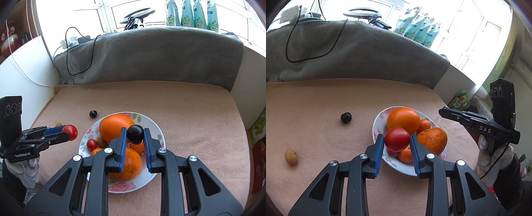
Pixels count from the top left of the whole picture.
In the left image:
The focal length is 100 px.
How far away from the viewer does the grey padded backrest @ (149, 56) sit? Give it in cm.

About 27.5 centimeters

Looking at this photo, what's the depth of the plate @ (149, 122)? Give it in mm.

About 213 millimeters

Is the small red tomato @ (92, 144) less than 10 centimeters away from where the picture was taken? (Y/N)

N

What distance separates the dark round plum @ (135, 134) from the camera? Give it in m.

About 0.114 meters

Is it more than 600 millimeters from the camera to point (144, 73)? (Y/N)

N

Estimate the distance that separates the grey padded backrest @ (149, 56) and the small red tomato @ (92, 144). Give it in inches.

About 10.8 inches

